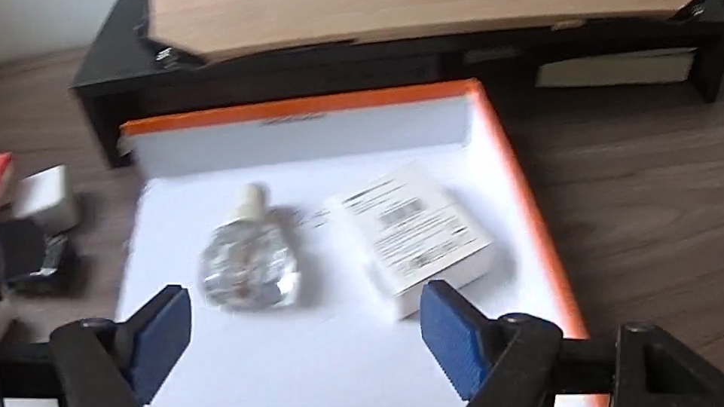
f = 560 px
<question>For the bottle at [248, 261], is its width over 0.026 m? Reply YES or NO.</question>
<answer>YES</answer>
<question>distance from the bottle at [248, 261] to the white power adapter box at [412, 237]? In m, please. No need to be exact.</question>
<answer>It comes to 0.09 m.</answer>
